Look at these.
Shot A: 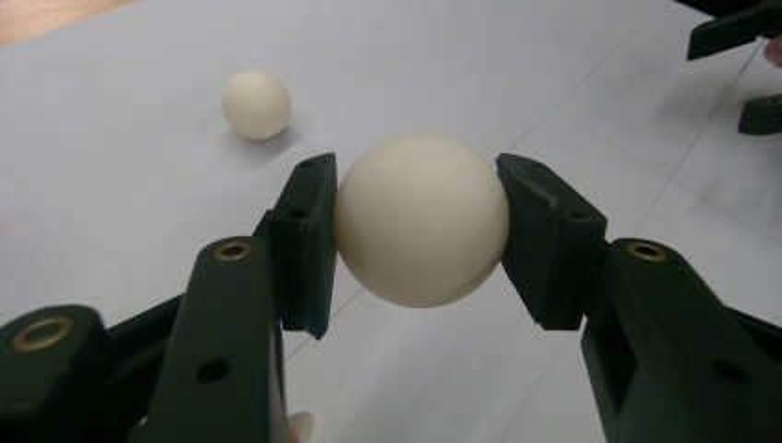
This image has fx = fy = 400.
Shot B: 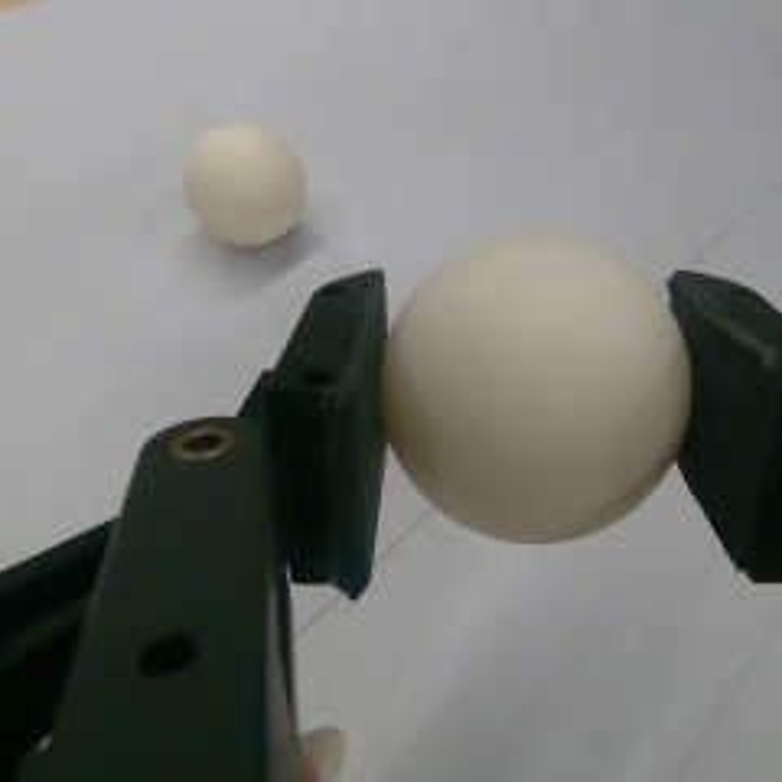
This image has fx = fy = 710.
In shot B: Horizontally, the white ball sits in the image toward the left.
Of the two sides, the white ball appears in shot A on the left.
